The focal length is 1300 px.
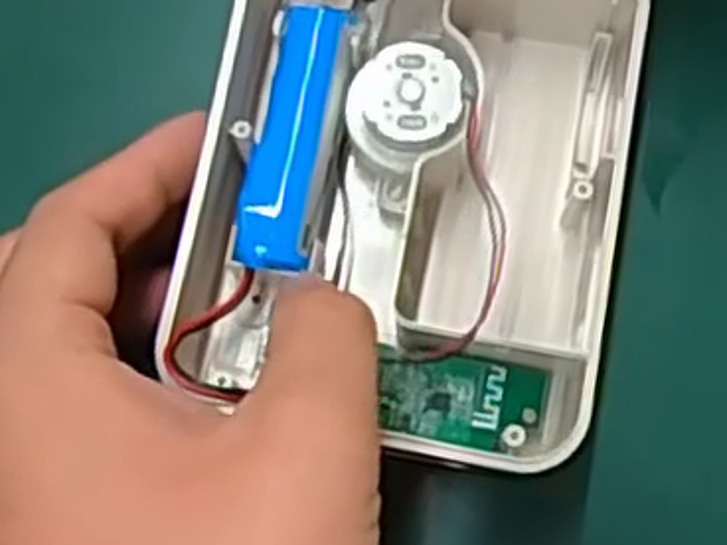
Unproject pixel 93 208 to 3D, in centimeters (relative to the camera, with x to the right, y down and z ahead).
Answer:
(-6.0, -1.4, 29.0)

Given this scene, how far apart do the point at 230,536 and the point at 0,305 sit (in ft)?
0.23

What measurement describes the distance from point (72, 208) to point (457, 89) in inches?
3.66

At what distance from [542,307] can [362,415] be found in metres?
0.09

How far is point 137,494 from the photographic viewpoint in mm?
237

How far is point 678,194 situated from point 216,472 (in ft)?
0.53

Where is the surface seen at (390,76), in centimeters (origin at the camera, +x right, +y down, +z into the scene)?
(0.6, -4.7, 30.8)

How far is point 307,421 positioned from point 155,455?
1.13 inches

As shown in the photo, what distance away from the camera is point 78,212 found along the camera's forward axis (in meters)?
0.29

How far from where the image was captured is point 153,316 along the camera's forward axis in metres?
0.33

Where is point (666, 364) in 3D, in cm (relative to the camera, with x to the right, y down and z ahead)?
(7.8, 2.4, 33.5)

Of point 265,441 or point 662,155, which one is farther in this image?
point 662,155

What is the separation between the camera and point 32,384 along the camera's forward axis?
251 millimetres

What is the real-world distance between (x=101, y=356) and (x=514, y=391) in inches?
4.12

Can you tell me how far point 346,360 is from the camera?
0.857 ft

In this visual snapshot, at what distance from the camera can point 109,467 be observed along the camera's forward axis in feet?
0.79

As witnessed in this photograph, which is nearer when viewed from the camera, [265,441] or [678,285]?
[265,441]

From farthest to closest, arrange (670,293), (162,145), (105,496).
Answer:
(670,293), (162,145), (105,496)

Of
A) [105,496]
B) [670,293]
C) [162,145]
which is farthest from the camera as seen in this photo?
[670,293]

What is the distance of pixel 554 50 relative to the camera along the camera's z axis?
1.118ft

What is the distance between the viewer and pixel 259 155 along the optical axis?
316mm

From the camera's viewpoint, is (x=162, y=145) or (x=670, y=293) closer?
(x=162, y=145)

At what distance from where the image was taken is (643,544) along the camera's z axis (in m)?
0.32
